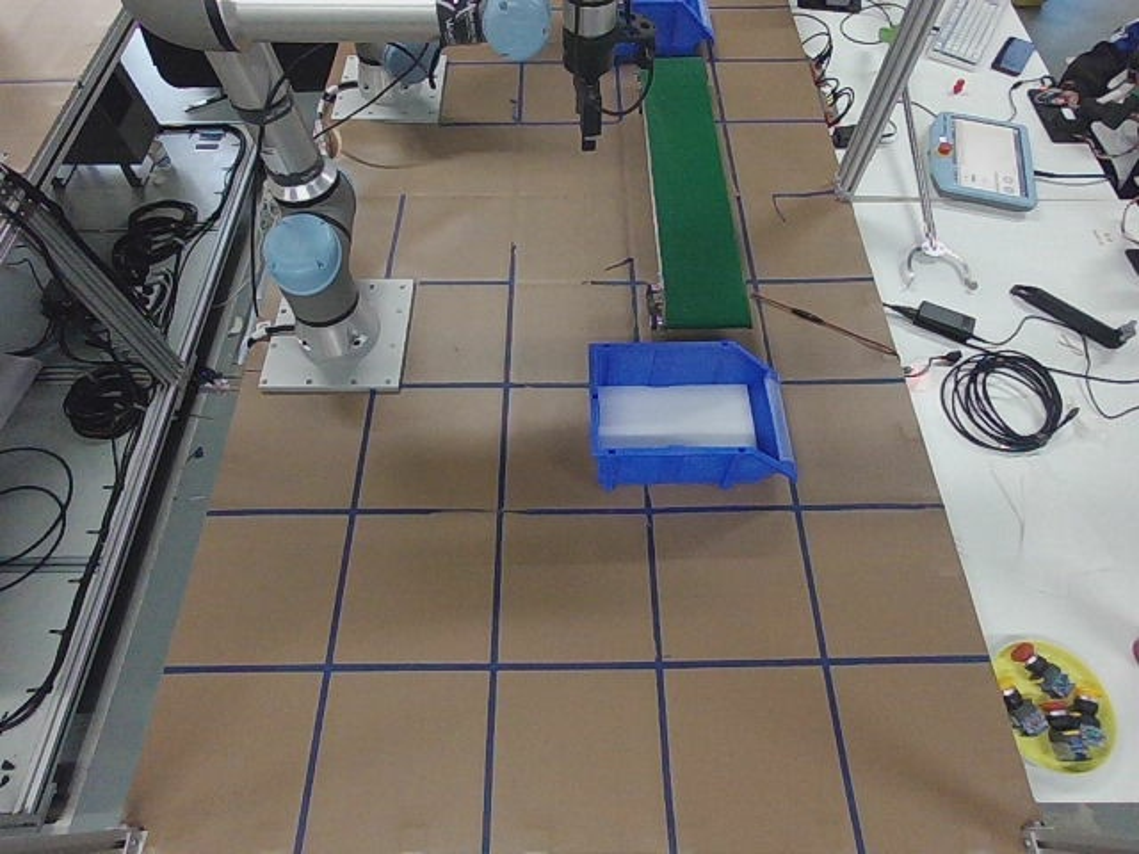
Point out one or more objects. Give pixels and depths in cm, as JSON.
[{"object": "black power adapter", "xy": [935, 317], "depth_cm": 132.3}, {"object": "white foam pad right bin", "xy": [627, 415], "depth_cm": 111.3}, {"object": "reacher grabber tool", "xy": [931, 246], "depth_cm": 142.5}, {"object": "red black conveyor wire", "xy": [801, 314], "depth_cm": 125.3}, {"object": "yellow plate of buttons", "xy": [1059, 710], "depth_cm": 94.8}, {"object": "aluminium frame post", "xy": [908, 50], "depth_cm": 112.4}]
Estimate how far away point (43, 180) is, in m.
1.455
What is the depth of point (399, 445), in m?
1.122
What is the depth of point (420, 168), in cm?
146.2
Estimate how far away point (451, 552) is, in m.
1.031
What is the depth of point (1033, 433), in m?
1.196
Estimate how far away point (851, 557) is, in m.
1.018
